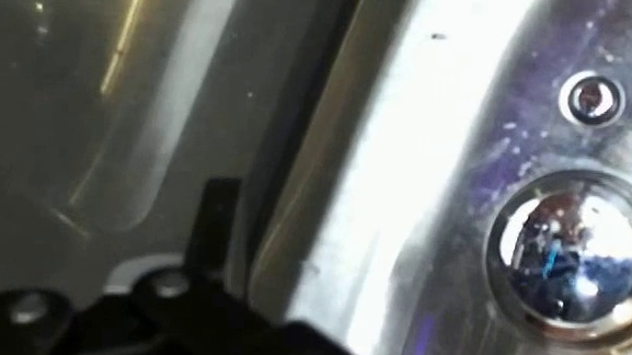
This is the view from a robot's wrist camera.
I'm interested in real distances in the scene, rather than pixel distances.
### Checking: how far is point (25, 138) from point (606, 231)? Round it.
I'd say 5 inches.

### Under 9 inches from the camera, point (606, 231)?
yep

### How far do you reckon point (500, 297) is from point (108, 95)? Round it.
About 4 inches apart.

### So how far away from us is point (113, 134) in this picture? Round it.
It's about 8 inches away.

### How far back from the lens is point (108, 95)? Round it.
Approximately 8 inches.

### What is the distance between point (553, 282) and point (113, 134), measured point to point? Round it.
approx 4 inches

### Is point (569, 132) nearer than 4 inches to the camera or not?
nope

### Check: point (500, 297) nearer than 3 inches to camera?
nope

